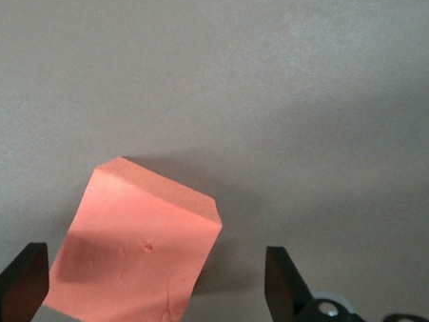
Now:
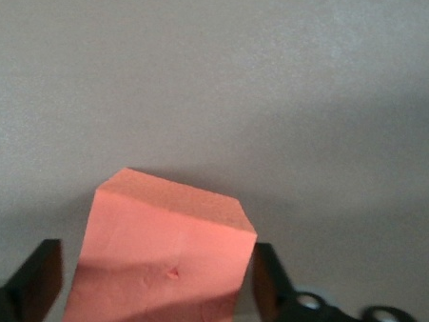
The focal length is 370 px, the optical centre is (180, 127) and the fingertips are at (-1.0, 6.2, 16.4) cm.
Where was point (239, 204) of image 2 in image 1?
[214, 202]
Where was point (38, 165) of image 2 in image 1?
[39, 176]
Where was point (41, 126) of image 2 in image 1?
[40, 142]
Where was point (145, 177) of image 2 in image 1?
[136, 167]
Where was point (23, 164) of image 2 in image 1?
[26, 176]
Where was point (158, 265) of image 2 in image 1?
[136, 239]
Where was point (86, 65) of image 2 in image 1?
[77, 86]
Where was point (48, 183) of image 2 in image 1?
[48, 192]
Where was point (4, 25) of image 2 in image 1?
[2, 55]
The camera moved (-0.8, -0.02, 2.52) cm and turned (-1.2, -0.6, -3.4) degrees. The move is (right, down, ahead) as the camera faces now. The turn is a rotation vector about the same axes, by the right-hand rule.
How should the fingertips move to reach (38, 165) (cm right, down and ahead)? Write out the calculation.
Match in image 1: (39, 176)
Lens distortion: small
Corrected for the turn = (39, 176) rotated by (1.2, 0.6, 3.4) degrees = (41, 160)
Parallax in y = 160 - 165 = -5 px, too small to triangulate
Depth: about 18.5 cm
Right of the camera = (x - centre x) * depth / focal length = (38 - 180) * 18.5 / 370 = -7.1 cm
Down from the camera = (y - centre y) * depth / focal length = (165 - 127) * 18.5 / 370 = 1.9 cm
From the fingertips = (right, down, depth) - fingertips = (-7.1, 1.9, 18.5) - (-1.0, 6.2, 16.4) = (-6.1, -4.3, 2.1) cm
Between the fingers? no
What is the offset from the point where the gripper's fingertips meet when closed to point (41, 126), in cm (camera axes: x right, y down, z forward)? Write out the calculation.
Match in image 1: (40, 142)
Lens distortion: small
Corrected for the turn = (40, 142) rotated by (1.2, 0.6, 3.4) degrees = (44, 126)
Parallax in x = 44 - 41 = 3 px, too small to triangulate
Depth: about 18.5 cm
Right of the camera = (x - centre x) * depth / focal length = (41 - 180) * 18.5 / 370 = -7.0 cm
Down from the camera = (y - centre y) * depth / focal length = (126 - 127) * 18.5 / 370 = -0.1 cm
From the fingertips = (right, down, depth) - fingertips = (-7.0, -0.1, 18.5) - (-1.0, 6.2, 16.4) = (-6.0, -6.3, 2.1) cm
Between the fingers? no
